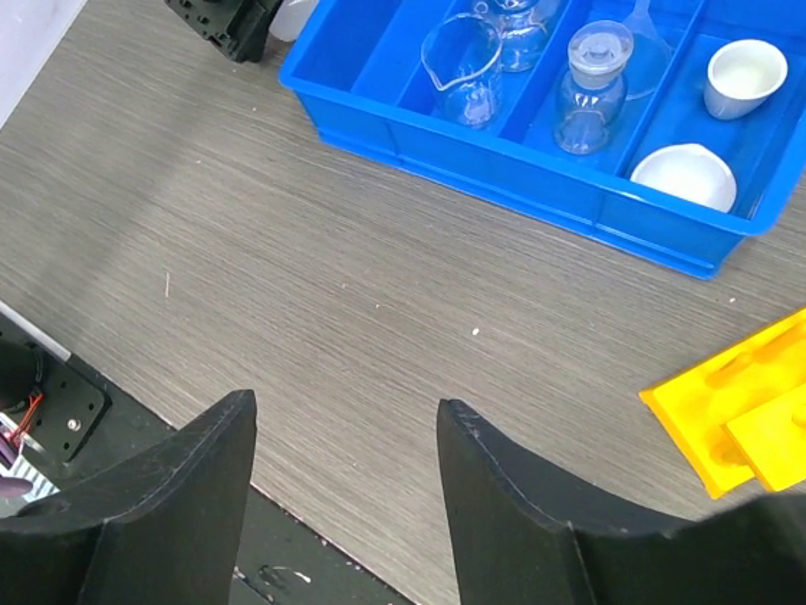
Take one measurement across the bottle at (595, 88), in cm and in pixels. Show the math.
True size ≈ 4.4 cm
Edge pixels: (562, 80), (626, 96)
Size in the image = √((626 - 562)² + (96 - 80)²) = 66 px
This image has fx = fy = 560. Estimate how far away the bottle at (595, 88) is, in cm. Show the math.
Depth = focal length · true size / size in the image = 560 · 4.4 / 66 = 37.3 cm
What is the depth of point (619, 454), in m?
0.377
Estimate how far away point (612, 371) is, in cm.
39.0
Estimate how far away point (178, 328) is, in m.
0.499
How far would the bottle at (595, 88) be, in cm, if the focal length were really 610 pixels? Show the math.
Depth = focal length · true size / size in the image = 610 · 4.4 / 66 = 40.7 cm
